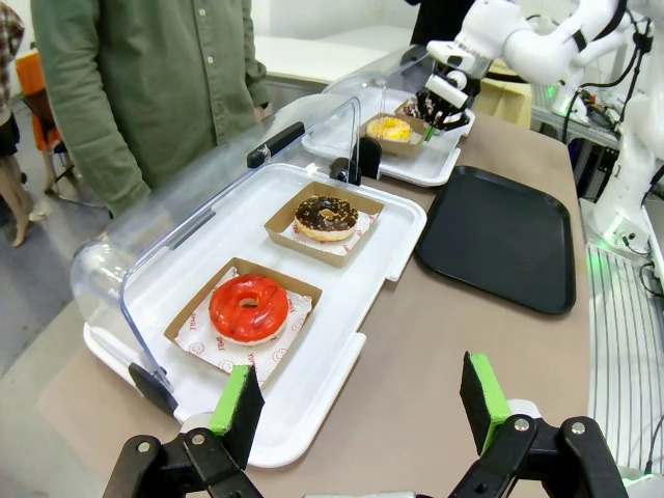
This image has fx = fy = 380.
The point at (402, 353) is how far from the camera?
roughly 16.8 in
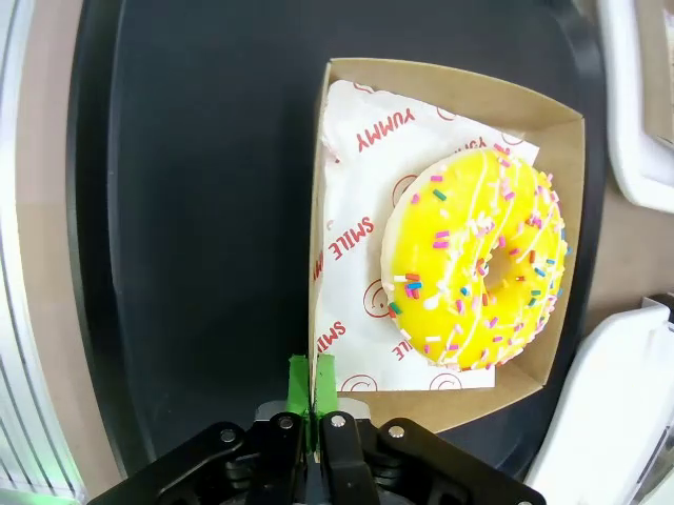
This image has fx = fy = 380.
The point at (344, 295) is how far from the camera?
roughly 5.5 in
